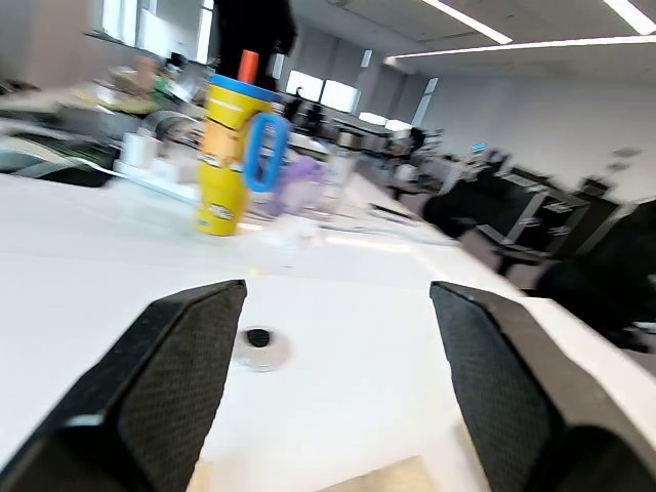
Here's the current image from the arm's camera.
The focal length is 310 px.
The distance from the camera to the spot at pixel (x=291, y=455) comes out to 21 cm.
The distance from the camera to the yellow cup at (x=228, y=154) comes out to 42 cm.
As far as I can tell, the spot at pixel (x=267, y=381) is 26 cm from the camera.
Along the camera's viewing axis, the spot at pixel (x=245, y=157) is 42 cm out.
